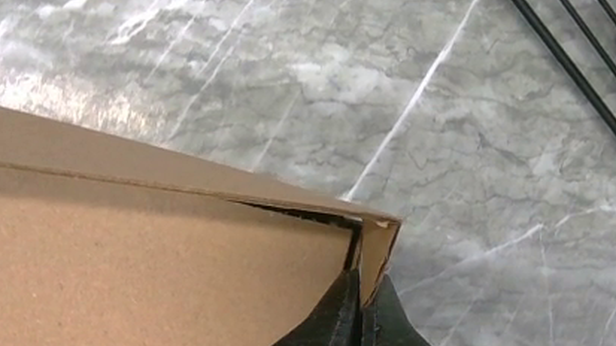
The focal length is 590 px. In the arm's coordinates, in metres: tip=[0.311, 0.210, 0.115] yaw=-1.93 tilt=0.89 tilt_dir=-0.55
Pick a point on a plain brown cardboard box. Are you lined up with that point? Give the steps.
Plain brown cardboard box: at (60, 243)
Where the gripper would land if lowered straight down: (318, 256)
Error right in the picture ≈ -0.072 m
Error up in the picture ≈ 0.012 m
Picture right, in the arm's axes = (cos(yaw), sin(yaw)) = (cos(-1.93), sin(-1.93)) = (-0.352, -0.936)
Picture up, in the arm's axes = (-sin(yaw), cos(yaw)) = (0.936, -0.352)
Move = error right × picture right + error up × picture up = -0.072 × (-0.352, -0.936) + 0.012 × (0.936, -0.352) = (0.037, 0.063) m
New position = tip + move = (0.311, 0.210) + (0.037, 0.063) = (0.348, 0.273) m
Distance to move = √(0.037² + 0.063²) = 0.073 m
Lined up (within 0.02 m)? 0.073 ≥ 0.02, so no
